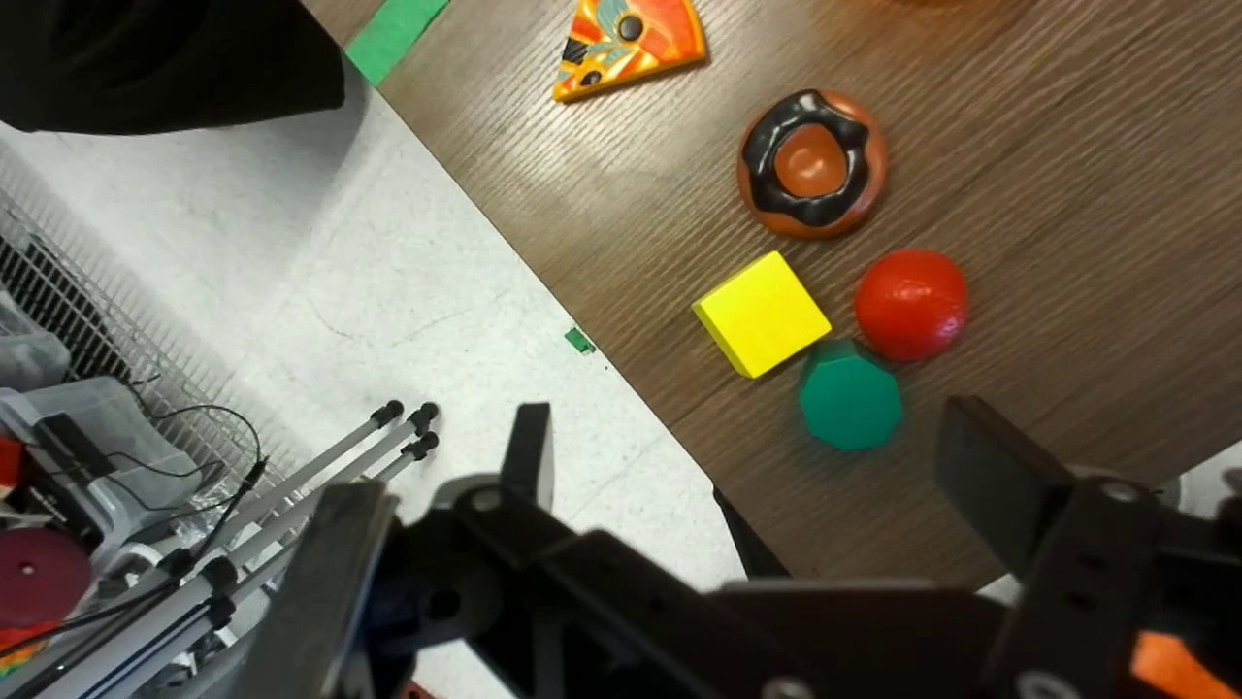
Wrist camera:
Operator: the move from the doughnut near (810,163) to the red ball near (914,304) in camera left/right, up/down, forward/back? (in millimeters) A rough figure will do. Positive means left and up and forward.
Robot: [-38, -57, -9]
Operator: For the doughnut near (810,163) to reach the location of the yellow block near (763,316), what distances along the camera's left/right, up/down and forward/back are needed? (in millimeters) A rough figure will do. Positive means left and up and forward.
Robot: [16, -60, 15]
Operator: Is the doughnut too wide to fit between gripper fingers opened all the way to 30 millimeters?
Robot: yes
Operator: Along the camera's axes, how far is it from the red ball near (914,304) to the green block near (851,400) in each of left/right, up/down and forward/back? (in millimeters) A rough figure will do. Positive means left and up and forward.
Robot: [21, -38, 9]
